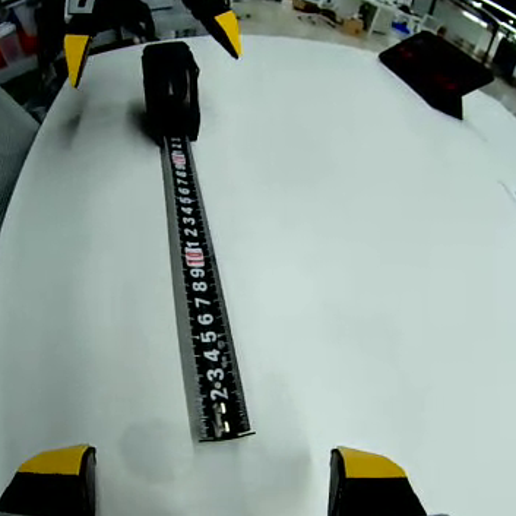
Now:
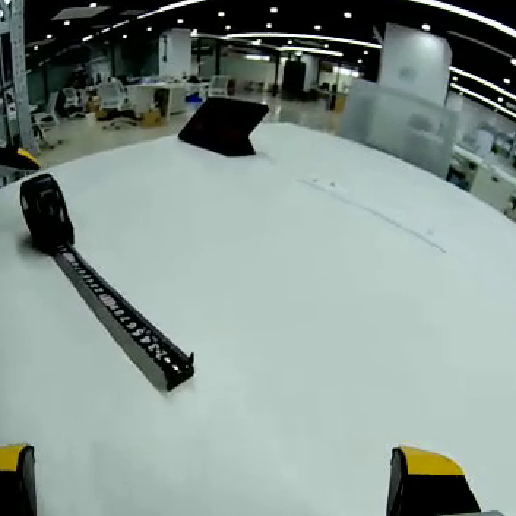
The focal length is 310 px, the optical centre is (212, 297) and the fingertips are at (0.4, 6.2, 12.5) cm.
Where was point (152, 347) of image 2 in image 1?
[214, 373]
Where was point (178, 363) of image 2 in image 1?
[231, 419]
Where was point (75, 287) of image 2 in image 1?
[166, 206]
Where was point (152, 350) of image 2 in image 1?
[211, 379]
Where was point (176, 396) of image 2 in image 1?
[210, 452]
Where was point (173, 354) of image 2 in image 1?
[232, 403]
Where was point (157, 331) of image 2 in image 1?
[232, 351]
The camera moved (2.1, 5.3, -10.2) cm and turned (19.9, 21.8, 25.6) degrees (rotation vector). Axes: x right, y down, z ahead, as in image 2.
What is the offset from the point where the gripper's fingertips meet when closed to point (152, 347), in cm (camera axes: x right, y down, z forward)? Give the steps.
Match in image 1: (214, 373)
Lens distortion: small
Without the rotation = (214, 373) rotated by (-19.9, -21.8, -25.6) degrees = (153, 528)
Shift in y = 528 − 347 = 181 px
Pixels from centre = 528 − 297 = 231 px
Depth = (focal length × move down − pixels from centre × move ahead) / shift = (310 × 5.3 − 231 × (-10.2)) / 181 = (1643 − (-2356.2)) / 181 = 3999.2 / 181 = 22.1 cm
Right of the camera = (x − centre x) × depth / focal length = (152 − 212) × 22.1 / 310 = -4.3 cm
Down from the camera = (y − centre y) × depth / focal length = (347 − 297) × 22.1 / 310 = 3.6 cm
From the fingertips = (right, down, depth) − fingertips = (-4.3, 3.6, 22.1) − (0.4, 6.2, 12.5) = (-4.7, -2.6, 9.6) cm
Is that point where the fingertips would close? no
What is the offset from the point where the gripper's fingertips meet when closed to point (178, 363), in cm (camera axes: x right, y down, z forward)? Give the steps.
Match in image 1: (231, 419)
Lens distortion: small
Without the rotation = (231, 419) rotated by (-19.9, -21.8, -25.6) degrees = (197, 572)
Shift in y = 572 − 363 = 209 px
Pixels from centre = 572 − 297 = 275 px
Depth = (focal length × move down − pixels from centre × move ahead) / shift = (310 × 5.3 − 275 × (-10.2)) / 209 = (1643 − (-2805)) / 209 = 4448 / 209 = 21.3 cm
Right of the camera ≈ -2.3 cm
Down from the camera ≈ 4.7 cm
From the fingertips = (right, down, depth) − fingertips = (-2.3, 4.7, 21.3) − (0.4, 6.2, 12.5) = (-2.7, -1.5, 8.8) cm
Is that point where the fingertips would close? no
